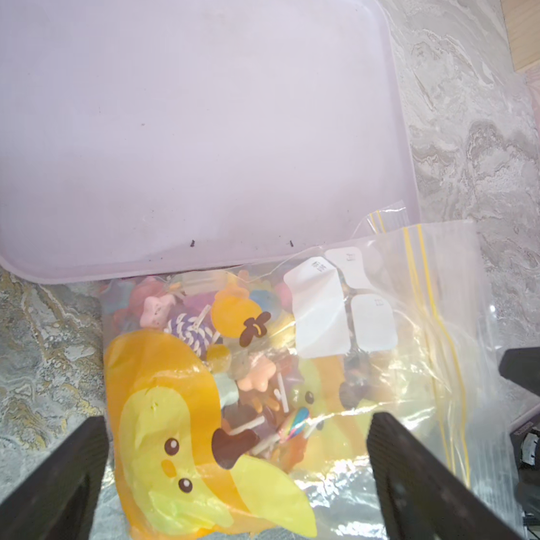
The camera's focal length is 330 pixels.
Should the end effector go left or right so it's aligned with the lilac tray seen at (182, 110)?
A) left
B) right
A
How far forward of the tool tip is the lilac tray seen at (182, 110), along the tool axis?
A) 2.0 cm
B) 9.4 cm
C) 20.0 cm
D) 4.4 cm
C
